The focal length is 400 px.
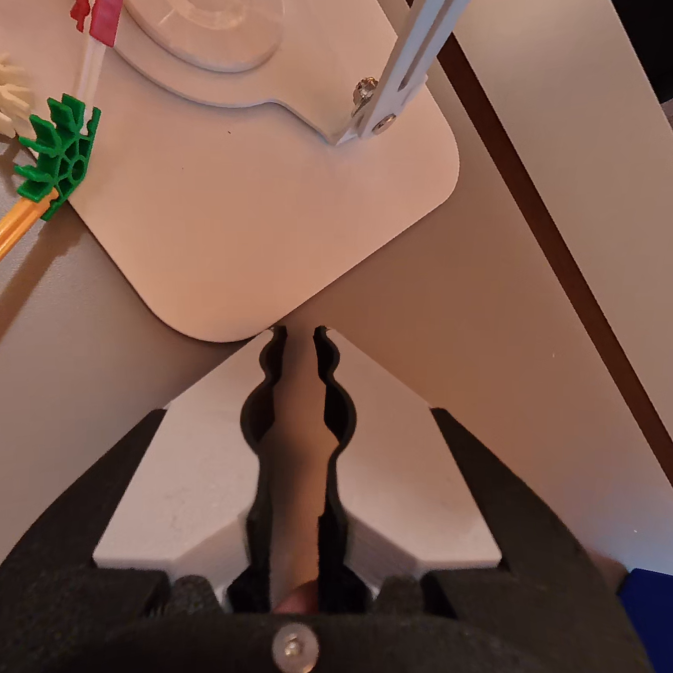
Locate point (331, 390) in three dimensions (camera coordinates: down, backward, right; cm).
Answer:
(1.5, -10.4, -0.2)

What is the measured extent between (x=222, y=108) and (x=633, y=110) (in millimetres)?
283

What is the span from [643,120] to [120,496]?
379 millimetres

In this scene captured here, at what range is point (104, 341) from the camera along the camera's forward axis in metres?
0.126

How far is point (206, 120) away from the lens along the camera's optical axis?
0.154m

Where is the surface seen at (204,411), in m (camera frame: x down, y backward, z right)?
(0.018, -0.089, -0.031)

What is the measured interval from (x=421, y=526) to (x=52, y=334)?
12.1 centimetres

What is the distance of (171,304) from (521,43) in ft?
0.830

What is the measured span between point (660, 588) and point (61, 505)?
0.266 metres

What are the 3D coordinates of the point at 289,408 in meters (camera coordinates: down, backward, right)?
(0.029, -0.152, -0.019)

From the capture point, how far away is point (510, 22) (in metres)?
0.256

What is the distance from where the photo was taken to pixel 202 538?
0.201 feet

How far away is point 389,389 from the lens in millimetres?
102

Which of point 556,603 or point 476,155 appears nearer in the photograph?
point 556,603

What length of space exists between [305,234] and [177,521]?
0.411 ft

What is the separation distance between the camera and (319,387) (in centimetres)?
15.9

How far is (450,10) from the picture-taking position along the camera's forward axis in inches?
4.50

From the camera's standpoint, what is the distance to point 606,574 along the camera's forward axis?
0.216 m

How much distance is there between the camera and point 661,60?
38.69 inches
